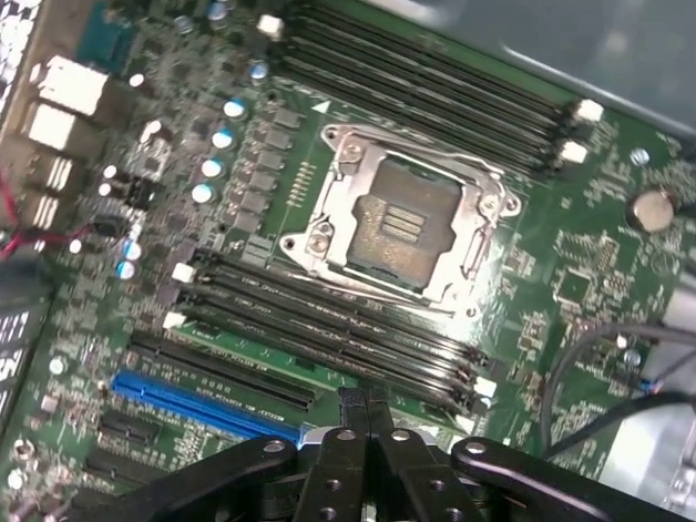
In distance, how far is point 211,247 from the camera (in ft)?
0.679

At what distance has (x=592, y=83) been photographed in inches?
8.12

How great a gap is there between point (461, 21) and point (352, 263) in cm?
12.2

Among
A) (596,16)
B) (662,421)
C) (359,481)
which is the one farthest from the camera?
(662,421)

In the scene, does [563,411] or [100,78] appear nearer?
[100,78]

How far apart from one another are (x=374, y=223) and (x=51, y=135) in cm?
14.0

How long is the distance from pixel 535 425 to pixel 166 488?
0.632ft

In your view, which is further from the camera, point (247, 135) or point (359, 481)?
point (247, 135)

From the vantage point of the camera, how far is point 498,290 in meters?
0.215

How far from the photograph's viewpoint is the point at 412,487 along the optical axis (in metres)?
0.081

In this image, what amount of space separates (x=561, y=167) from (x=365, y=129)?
3.61 inches

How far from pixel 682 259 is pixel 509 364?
10.4 centimetres

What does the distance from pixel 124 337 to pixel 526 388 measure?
0.199 m

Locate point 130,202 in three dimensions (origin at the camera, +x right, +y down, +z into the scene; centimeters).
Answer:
(-9.8, -2.6, 19.5)

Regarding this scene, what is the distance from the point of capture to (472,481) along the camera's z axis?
95 mm

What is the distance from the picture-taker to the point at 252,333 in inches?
8.14

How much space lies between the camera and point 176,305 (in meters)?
0.205

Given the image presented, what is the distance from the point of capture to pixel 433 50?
0.207 m

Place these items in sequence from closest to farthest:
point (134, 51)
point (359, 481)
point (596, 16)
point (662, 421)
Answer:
1. point (359, 481)
2. point (596, 16)
3. point (134, 51)
4. point (662, 421)

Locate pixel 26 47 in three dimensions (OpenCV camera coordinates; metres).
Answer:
(-0.122, -0.081, 0.164)

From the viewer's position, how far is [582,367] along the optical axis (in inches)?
8.56

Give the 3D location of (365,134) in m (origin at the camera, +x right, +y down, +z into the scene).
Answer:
(0.008, -0.059, 0.205)

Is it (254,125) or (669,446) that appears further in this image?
(669,446)
